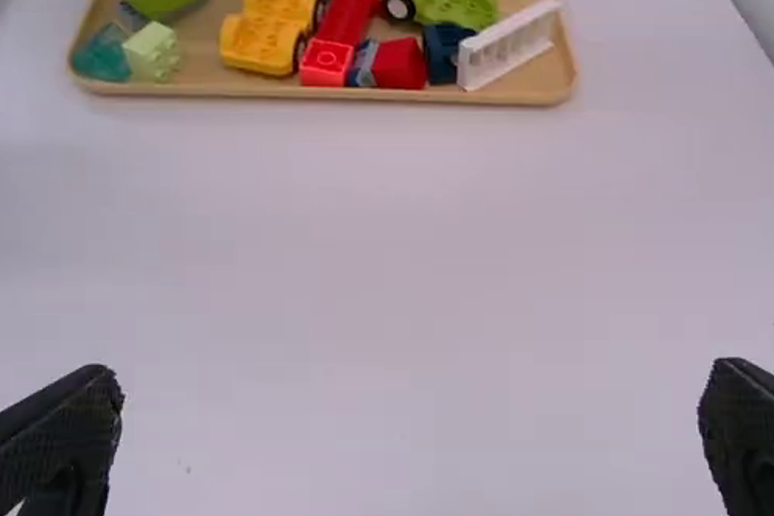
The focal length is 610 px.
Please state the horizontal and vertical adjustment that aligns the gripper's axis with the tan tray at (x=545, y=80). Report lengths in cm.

10.2 cm right, 7.0 cm down

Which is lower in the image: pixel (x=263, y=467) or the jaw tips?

pixel (x=263, y=467)

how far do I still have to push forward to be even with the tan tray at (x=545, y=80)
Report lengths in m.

0.389 m

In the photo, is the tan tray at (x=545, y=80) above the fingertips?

yes

